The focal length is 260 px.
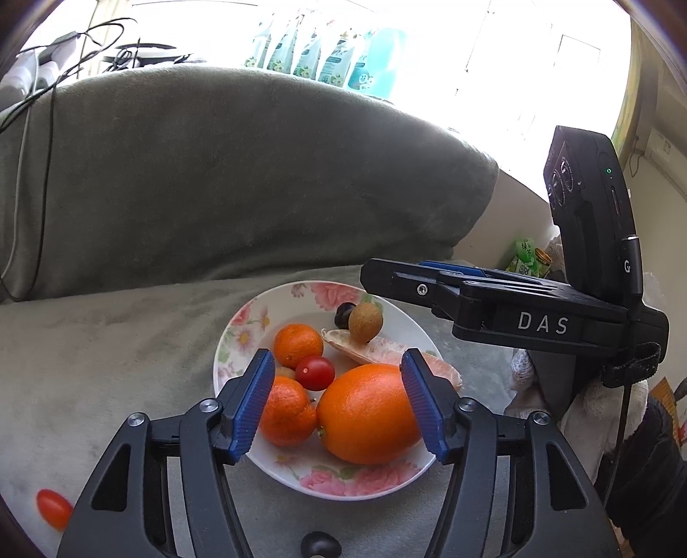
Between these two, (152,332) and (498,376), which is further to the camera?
(498,376)

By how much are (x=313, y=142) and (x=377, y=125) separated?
0.07 metres

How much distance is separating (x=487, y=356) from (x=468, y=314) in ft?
0.80

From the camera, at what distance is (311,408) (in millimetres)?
133

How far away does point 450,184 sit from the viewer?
0.33 metres

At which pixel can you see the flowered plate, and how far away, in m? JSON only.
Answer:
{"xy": [232, 339], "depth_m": 0.170}

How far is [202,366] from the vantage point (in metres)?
0.17

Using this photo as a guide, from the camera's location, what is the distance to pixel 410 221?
0.35 metres

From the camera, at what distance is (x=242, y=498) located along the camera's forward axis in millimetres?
114

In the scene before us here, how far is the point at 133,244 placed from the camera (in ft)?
0.62

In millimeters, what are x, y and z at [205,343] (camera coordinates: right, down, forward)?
(-105, 46, 187)

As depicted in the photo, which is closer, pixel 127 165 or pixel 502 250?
pixel 127 165

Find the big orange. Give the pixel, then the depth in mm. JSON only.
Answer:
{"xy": [369, 414], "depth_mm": 128}

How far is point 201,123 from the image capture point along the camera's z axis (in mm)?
155

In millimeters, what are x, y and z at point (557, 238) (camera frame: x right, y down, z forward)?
(945, -202, 834)

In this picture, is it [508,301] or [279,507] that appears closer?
[508,301]

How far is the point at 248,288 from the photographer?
24.3 centimetres

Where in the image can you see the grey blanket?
(107,344)

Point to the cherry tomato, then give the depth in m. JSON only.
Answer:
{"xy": [316, 372], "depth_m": 0.160}

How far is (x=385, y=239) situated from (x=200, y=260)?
23.3 cm

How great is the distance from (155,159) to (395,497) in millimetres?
309
